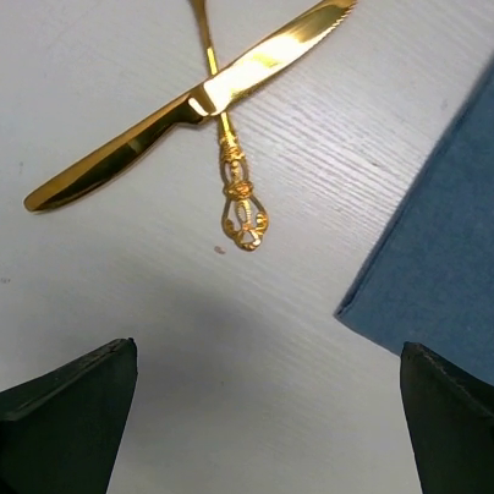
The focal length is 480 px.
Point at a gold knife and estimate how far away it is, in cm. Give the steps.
Pixel: (209, 98)
Endpoints: (184, 94), (202, 121)
Span in the image = √((202 - 184)² + (121 - 94)²) = 32 px
Physical span ≈ 1.7 cm
Distance from the camera = focal length × physical span / span in the image = 480 × 1.7 / 32 = 25.5 cm
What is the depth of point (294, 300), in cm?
28.4
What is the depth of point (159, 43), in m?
0.252
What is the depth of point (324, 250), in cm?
28.0
